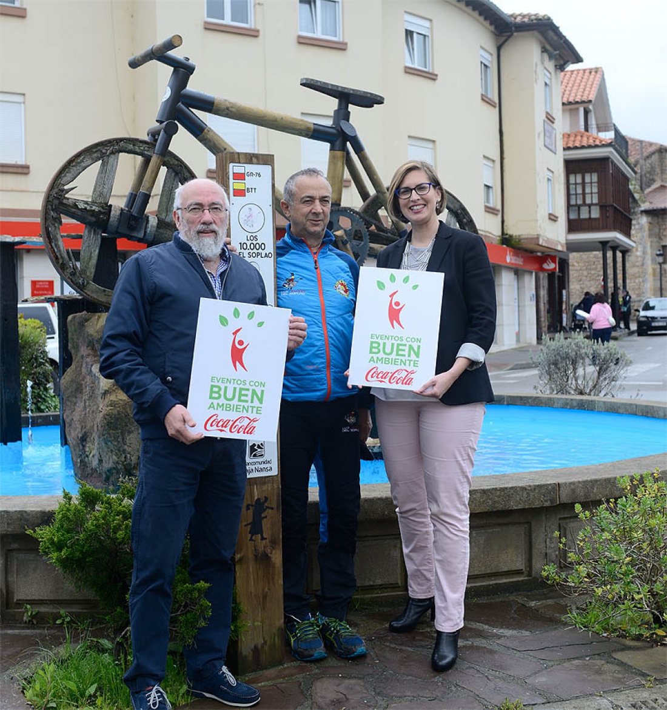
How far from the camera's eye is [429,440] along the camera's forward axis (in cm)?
372

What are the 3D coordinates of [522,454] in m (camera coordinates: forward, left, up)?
(7.63, -1.67, -0.87)

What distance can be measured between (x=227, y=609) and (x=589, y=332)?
90.3 feet

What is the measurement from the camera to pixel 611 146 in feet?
117

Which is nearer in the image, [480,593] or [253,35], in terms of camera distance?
[480,593]

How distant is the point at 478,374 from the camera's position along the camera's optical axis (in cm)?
370

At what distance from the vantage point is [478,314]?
369cm

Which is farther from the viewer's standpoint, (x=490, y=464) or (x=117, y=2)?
(x=117, y=2)

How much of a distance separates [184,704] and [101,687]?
33 centimetres

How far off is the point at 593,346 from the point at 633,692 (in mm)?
8555

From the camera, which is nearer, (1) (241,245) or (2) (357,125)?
(1) (241,245)

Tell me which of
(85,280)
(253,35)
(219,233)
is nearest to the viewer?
(219,233)

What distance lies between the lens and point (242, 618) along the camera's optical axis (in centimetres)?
354

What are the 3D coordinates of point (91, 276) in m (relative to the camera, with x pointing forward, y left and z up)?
(6.48, 1.81, 0.59)

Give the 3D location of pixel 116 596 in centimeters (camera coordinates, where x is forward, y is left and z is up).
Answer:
(342, 85, -95)

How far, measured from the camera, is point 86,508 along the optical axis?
3520 mm

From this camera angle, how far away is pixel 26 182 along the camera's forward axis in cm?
1894

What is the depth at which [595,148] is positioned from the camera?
117ft

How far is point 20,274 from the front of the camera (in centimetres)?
1966

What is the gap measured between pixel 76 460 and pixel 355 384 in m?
3.27

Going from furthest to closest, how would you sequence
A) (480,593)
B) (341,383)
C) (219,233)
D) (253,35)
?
1. (253,35)
2. (480,593)
3. (341,383)
4. (219,233)

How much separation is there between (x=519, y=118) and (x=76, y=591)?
2687cm

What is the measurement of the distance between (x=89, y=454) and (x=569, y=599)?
11.1ft
